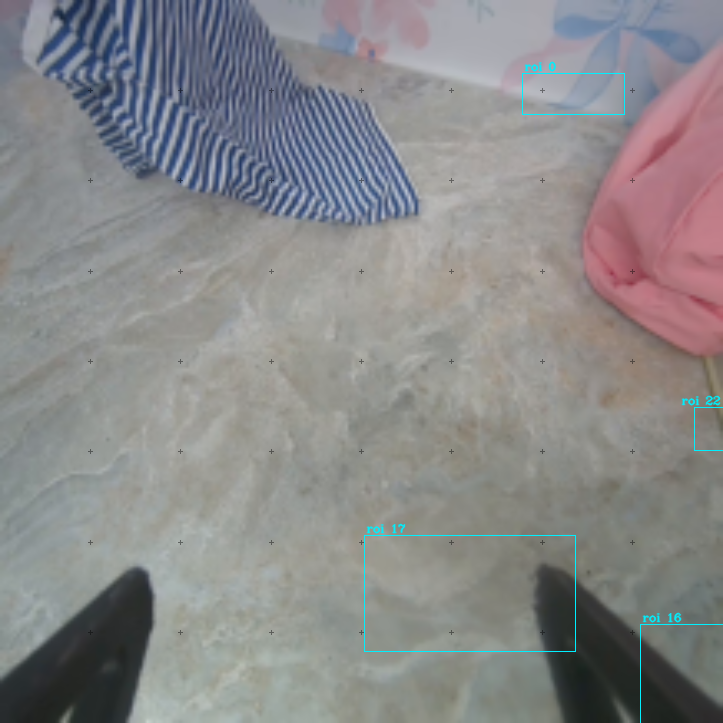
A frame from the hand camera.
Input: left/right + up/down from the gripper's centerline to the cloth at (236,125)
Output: Move 9.8 centimeters to the left and 9.9 centimeters up to align with the cloth at (236,125).
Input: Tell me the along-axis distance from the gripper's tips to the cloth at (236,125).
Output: I'd say 36.3 centimeters.
